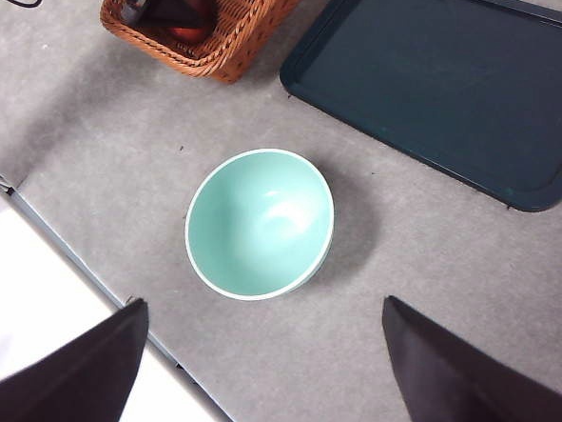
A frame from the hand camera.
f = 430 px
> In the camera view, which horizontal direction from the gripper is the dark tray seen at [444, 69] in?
right
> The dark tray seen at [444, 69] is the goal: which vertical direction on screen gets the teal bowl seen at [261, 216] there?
up
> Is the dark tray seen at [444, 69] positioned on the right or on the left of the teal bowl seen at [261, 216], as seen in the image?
right
